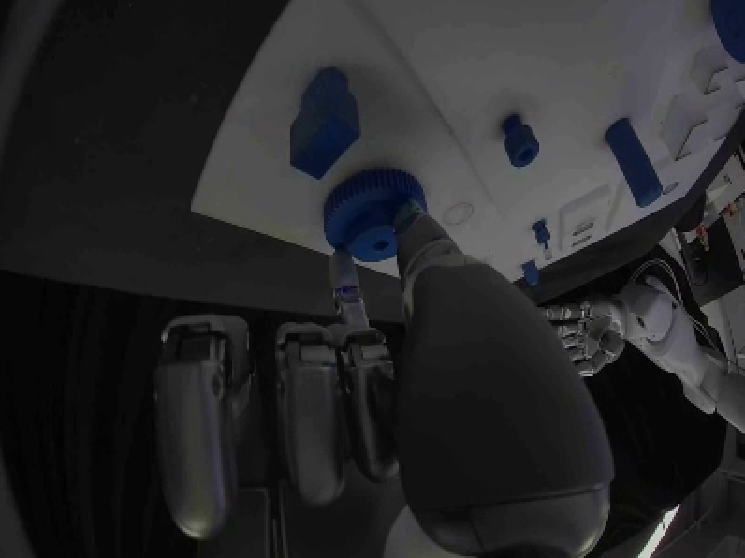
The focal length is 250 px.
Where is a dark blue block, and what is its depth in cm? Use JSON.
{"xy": [328, 122], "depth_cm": 6.4}
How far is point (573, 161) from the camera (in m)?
0.120
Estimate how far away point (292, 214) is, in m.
0.133
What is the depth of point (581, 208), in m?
0.194
